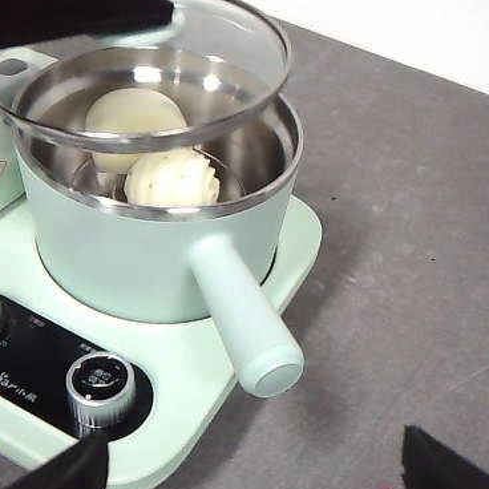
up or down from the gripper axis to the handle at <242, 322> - down
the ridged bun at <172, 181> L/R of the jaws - left
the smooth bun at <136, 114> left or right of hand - left
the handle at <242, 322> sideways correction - 6 millimeters to the left
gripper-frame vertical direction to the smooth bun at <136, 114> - up
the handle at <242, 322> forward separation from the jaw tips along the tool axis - 146 millimeters
